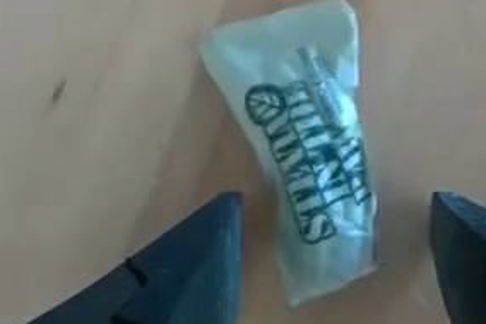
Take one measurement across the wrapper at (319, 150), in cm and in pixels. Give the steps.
Real size ≈ 5.3 cm
Edge pixels: (272, 16), (363, 275)
Size in the image = √((363 - 272)² + (275 - 16)²) = 275 px
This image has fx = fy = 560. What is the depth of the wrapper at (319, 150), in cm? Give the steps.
Depth = focal length × real size / size in the image = 560 × 5.3 / 275 = 10.8 cm
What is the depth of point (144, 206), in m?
0.112
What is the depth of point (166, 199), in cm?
11.2
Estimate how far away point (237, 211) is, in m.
0.096
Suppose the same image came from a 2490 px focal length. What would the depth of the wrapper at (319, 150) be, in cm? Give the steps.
Depth = focal length × real size / size in the image = 2490 × 5.3 / 275 = 48.0 cm
